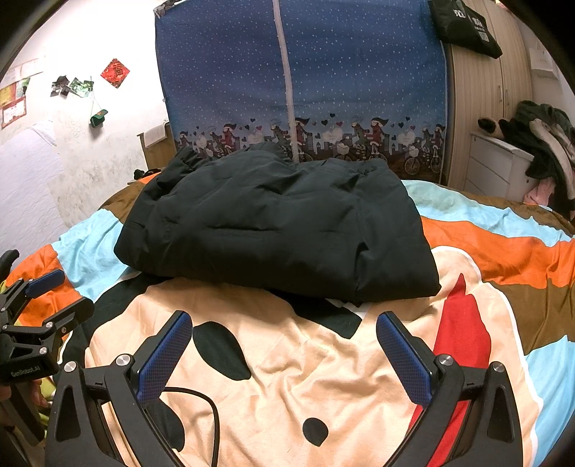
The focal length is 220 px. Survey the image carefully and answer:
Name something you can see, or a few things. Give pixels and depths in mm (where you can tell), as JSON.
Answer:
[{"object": "black cable", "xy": [216, 424]}, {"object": "jacket", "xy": [280, 223], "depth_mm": 247}]

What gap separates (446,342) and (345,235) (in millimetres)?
177

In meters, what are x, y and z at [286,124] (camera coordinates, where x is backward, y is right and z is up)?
(-0.916, 0.009, 0.582)

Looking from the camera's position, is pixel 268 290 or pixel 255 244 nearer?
pixel 255 244

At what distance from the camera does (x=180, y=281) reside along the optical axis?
325 mm

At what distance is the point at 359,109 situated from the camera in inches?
31.60

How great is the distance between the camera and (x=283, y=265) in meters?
0.24

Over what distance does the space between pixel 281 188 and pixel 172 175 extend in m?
0.24

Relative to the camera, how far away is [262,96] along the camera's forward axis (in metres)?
0.86

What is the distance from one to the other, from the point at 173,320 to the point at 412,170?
1178 millimetres

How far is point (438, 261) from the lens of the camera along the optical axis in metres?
0.28

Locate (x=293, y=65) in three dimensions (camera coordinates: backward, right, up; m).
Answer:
(-0.743, 0.041, 0.826)

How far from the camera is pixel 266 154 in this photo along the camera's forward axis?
32.4cm

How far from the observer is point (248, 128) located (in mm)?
972

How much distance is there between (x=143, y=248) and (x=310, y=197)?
266 millimetres

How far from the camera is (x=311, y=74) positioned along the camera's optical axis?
2.472ft

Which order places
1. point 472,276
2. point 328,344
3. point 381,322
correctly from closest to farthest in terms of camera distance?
point 381,322 < point 328,344 < point 472,276

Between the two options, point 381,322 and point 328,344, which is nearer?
point 381,322
